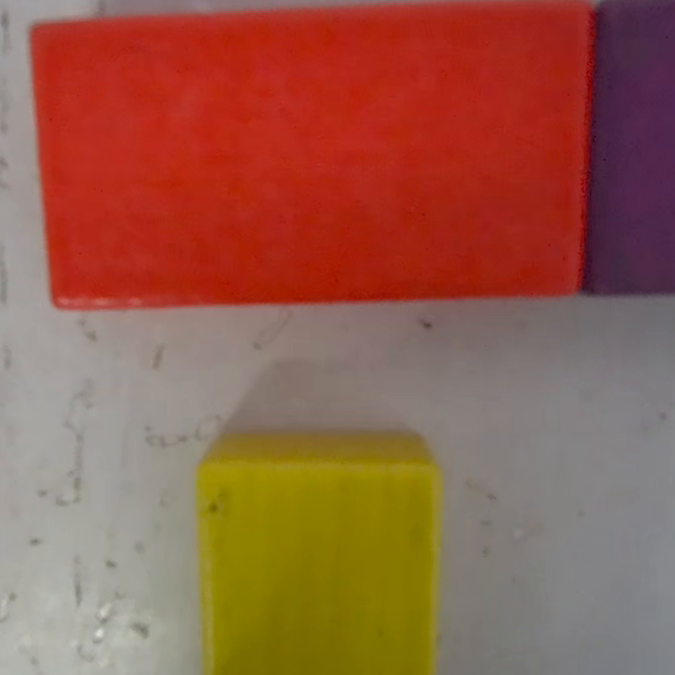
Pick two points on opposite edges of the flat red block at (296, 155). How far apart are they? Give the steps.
True size ≈ 5.9 cm
Opposite edges: (40, 164), (589, 145)
Size in pixels = sqrt((589 - 40)^2 + (164 - 145)^2) = 549 px
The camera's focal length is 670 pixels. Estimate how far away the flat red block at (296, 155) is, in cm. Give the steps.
Depth = focal length * true size / size in pixels = 670 * 5.9 / 549 = 7.2 cm
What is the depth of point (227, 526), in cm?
7.9
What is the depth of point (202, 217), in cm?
7.3
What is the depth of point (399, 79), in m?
0.070
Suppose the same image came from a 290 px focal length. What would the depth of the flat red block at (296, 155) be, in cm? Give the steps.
Depth = focal length * true size / size in pixels = 290 * 5.9 / 549 = 3.1 cm
